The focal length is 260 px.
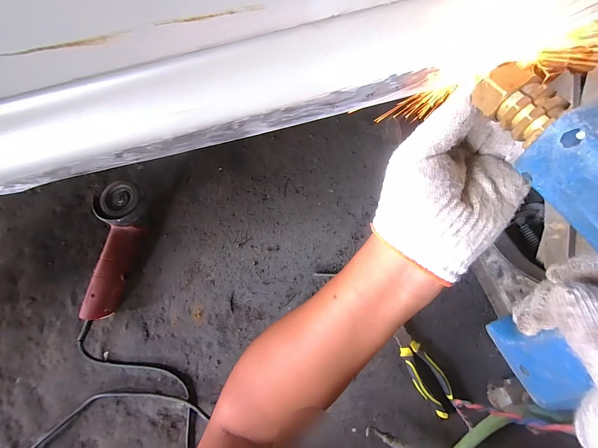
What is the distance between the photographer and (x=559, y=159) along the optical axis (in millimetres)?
119

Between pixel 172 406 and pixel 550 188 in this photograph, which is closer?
pixel 550 188

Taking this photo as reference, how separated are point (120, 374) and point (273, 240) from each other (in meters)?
0.418

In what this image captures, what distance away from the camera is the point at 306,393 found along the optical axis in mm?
216

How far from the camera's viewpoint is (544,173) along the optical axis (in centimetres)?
12.8

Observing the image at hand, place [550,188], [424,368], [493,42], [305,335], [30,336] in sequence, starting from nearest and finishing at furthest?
[550,188] < [493,42] < [305,335] < [424,368] < [30,336]

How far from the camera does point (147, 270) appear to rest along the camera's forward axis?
0.581m

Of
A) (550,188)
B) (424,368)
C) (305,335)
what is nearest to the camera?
(550,188)

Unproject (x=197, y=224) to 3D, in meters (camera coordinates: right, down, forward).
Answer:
(-0.239, 0.001, 0.620)

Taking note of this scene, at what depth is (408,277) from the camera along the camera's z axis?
19.2cm

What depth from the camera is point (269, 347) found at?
242 mm

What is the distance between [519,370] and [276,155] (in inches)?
23.61

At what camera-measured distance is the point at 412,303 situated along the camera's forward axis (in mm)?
199

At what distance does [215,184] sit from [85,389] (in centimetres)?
50.6

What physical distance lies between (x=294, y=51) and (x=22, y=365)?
839 mm

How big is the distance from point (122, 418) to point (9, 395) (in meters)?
0.261

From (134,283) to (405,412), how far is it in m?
0.607

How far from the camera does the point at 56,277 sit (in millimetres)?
574

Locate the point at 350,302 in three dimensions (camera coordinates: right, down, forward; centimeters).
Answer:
(4.1, 6.2, 20.7)

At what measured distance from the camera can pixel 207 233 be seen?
607mm

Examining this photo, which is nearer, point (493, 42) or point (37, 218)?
point (493, 42)

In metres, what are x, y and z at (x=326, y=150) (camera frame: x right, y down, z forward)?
(0.070, -0.188, 0.676)

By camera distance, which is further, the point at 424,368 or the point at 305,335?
the point at 424,368
